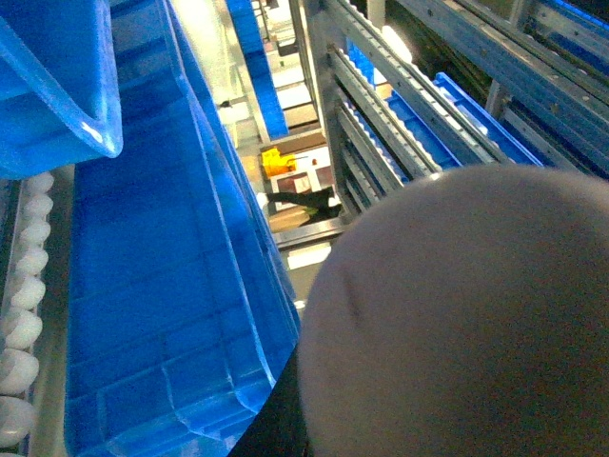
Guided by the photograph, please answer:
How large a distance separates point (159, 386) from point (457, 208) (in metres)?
0.31

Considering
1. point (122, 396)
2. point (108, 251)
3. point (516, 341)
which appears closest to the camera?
point (516, 341)

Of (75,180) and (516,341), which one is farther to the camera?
(75,180)

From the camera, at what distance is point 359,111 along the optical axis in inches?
44.41

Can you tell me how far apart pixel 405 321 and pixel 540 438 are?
26 mm

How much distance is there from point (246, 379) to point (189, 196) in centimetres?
21.5

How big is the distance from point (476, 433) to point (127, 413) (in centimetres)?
31.5

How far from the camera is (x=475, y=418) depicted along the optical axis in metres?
0.06

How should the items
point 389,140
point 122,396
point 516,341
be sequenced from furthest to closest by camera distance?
point 389,140, point 122,396, point 516,341

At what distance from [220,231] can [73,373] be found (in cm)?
17.6

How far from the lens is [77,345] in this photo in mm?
336

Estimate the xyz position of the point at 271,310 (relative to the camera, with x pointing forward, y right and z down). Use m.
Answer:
(0.694, -0.073, 0.134)

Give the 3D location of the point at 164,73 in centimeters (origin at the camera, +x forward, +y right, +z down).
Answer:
(55.5, -21.5, -24.0)

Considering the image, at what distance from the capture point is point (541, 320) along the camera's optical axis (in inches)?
2.36

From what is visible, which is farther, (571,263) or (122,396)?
(122,396)

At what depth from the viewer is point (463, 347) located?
63mm

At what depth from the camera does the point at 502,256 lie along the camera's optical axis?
0.214 ft

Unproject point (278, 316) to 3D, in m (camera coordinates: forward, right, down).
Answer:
(0.686, -0.060, 0.142)

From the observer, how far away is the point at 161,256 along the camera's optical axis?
38.0cm

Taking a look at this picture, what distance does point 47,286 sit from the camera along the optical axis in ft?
1.32

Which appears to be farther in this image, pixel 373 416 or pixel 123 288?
pixel 123 288

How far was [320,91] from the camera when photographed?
46.22 inches

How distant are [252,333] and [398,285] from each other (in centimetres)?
26.5
